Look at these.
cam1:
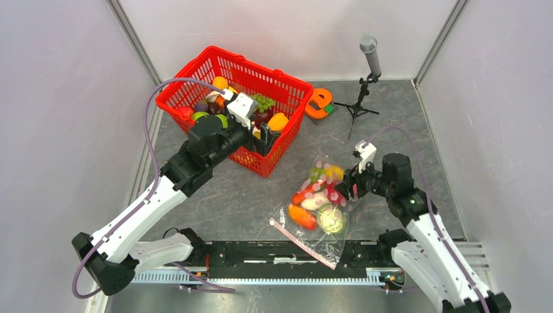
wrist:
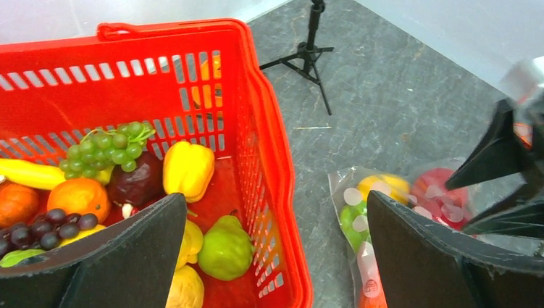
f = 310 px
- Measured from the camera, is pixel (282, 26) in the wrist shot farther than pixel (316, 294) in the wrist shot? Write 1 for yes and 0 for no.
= 1
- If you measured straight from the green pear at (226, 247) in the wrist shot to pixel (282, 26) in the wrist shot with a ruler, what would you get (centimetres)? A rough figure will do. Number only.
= 54
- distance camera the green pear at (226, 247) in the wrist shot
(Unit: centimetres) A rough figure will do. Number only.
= 38
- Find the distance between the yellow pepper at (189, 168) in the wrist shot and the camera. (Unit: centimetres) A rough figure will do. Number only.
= 45
